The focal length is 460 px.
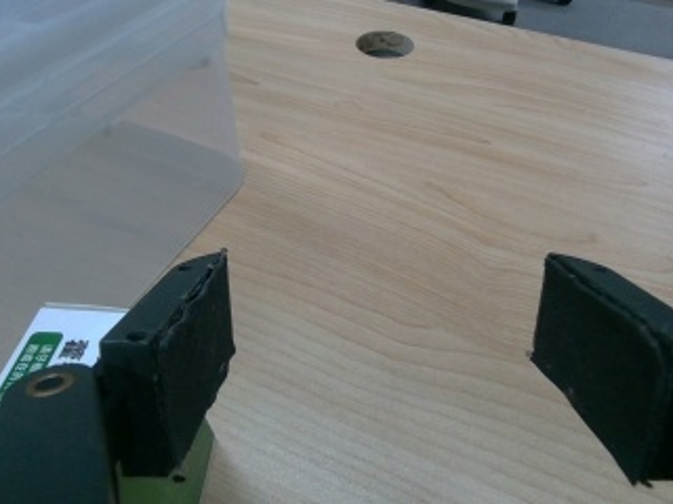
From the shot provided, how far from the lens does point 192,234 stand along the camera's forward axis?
24.4 centimetres

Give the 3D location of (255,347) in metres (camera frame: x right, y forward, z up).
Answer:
(-0.036, 0.205, -0.043)

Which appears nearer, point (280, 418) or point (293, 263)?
point (280, 418)

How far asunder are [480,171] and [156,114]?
18.9 centimetres

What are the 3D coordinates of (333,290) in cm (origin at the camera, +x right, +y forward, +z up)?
(-0.1, 22.5, -1.9)

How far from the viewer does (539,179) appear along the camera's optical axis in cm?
27.8

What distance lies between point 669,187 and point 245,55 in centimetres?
32.2

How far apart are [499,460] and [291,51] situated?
0.338m

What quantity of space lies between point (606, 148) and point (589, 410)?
0.275 metres

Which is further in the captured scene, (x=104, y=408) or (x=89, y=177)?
(x=89, y=177)

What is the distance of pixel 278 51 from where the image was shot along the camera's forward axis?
38.1cm

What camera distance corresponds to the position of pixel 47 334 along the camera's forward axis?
4.13 inches

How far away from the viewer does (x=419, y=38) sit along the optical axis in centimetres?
39.7

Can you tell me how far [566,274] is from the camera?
0.282 ft

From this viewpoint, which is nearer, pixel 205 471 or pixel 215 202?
pixel 205 471

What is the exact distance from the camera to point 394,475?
0.171m

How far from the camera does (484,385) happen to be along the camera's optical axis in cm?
19.3
